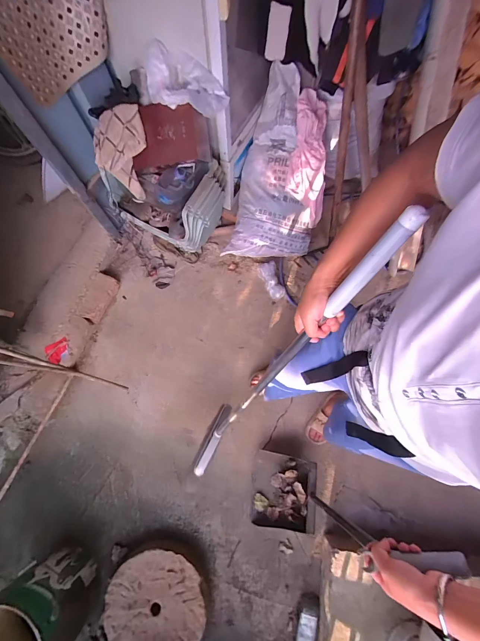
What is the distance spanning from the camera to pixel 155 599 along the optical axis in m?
1.001

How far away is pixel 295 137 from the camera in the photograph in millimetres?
1173

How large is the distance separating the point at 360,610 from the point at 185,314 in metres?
1.305

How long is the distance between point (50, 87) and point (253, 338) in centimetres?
119.4

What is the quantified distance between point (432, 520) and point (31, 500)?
1.626 m

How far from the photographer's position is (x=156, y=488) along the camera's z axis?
1.159 m

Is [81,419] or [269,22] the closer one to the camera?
[269,22]

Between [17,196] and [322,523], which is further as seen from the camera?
[17,196]

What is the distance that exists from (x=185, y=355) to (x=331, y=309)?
1.008 m

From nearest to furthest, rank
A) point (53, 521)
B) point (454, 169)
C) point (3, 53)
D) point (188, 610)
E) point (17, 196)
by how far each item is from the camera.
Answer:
point (454, 169) < point (3, 53) < point (188, 610) < point (53, 521) < point (17, 196)

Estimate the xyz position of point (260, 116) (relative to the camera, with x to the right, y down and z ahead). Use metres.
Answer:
(0.086, -0.865, 1.203)

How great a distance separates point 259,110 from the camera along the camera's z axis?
3.896 feet

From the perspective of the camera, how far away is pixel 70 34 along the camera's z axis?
90.5 cm

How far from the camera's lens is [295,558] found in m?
1.107

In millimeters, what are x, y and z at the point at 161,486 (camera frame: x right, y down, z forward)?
(-320, 678, 1162)

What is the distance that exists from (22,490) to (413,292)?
1.586 metres

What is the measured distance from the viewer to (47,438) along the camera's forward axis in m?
1.242

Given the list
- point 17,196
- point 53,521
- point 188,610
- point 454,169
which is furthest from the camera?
point 17,196

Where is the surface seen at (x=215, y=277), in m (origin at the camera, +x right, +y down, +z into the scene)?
(-0.127, -0.226, 1.500)

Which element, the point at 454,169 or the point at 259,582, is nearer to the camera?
the point at 454,169

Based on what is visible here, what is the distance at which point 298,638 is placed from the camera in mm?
1019

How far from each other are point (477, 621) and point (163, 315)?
4.358ft

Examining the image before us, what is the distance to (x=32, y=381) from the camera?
1.259 m
